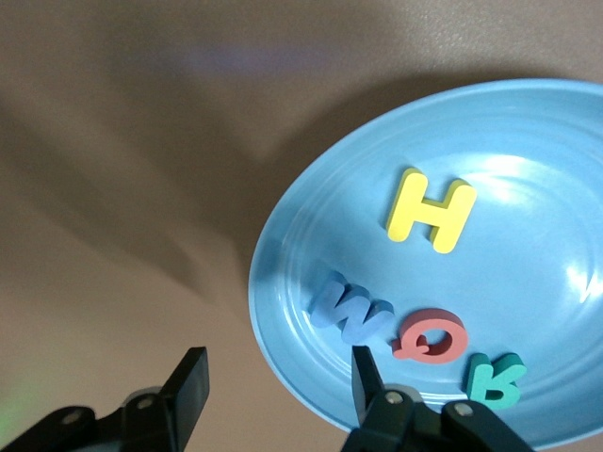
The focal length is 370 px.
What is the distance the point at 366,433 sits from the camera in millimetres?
89

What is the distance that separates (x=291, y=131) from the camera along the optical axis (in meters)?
0.151

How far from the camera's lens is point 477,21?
126 mm

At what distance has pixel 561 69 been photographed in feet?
0.426

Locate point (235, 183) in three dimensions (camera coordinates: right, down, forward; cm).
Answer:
(-3.1, -2.0, 16.4)

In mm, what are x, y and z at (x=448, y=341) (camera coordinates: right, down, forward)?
(73, 58, 183)

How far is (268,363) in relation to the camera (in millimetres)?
181

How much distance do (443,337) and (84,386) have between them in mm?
238

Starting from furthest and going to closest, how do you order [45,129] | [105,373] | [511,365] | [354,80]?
[105,373] → [511,365] → [45,129] → [354,80]

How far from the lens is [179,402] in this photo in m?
0.119

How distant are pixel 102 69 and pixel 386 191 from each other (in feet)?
0.417

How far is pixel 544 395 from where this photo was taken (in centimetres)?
19.3

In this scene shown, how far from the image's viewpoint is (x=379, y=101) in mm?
141

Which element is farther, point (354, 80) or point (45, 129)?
point (45, 129)

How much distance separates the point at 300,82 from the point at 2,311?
0.752ft

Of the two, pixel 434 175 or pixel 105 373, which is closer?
pixel 434 175

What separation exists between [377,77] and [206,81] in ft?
0.220
